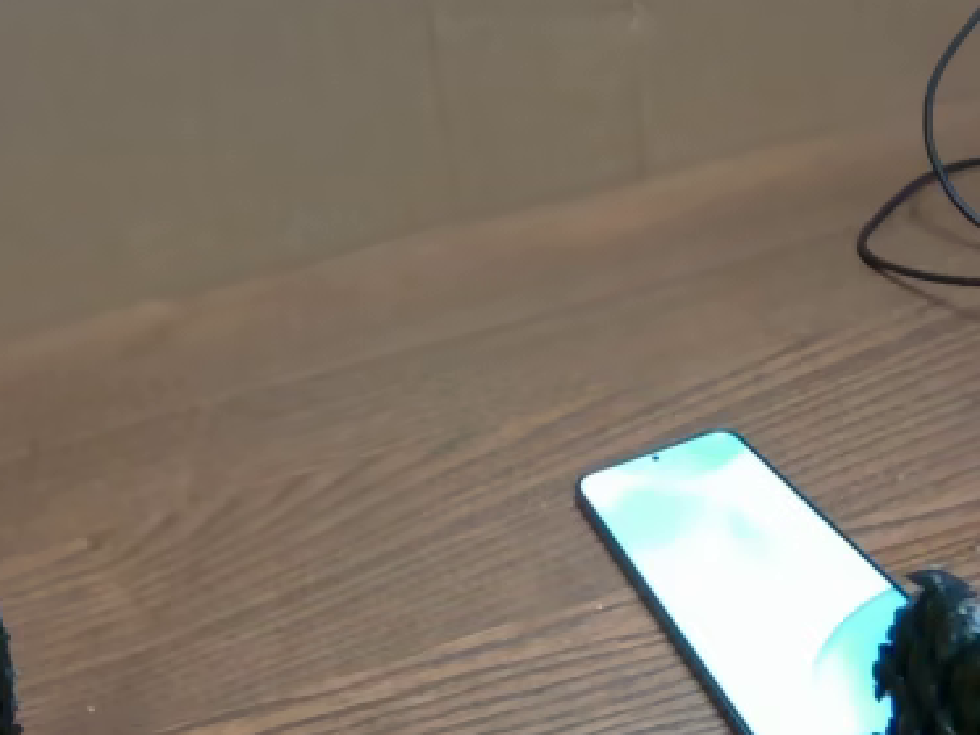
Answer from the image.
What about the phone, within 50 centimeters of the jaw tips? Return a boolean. true
